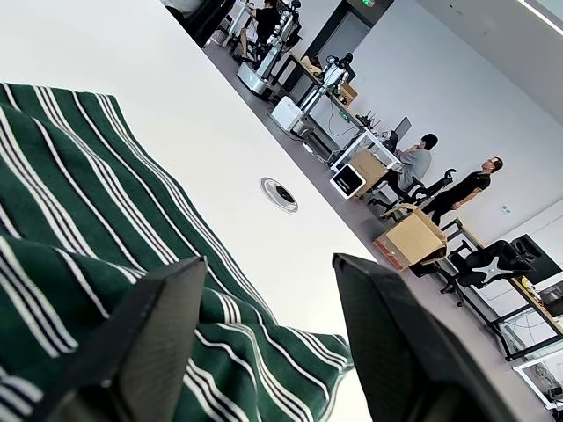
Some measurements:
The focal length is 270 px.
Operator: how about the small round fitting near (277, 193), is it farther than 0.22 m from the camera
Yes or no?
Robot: Yes.
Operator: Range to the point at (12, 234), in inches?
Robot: About 4.6 in.
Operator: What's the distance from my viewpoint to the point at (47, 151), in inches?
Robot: About 6.2 in.
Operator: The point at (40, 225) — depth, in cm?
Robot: About 12.7 cm.
